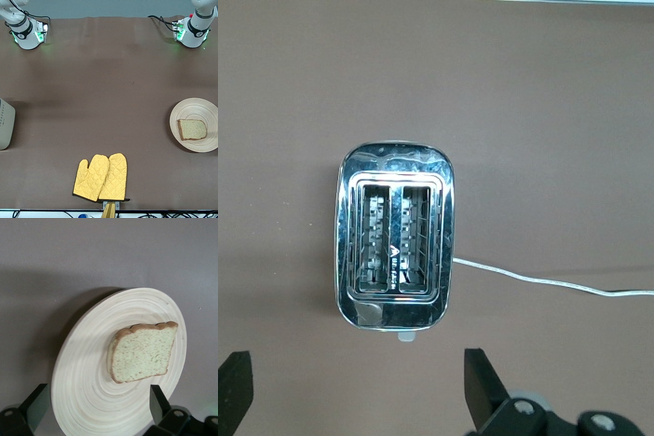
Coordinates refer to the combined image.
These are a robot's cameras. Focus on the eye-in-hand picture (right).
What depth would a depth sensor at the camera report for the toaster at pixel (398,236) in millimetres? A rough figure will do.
Its depth is about 476mm.

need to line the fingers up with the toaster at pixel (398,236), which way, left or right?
Right for the toaster at pixel (398,236).

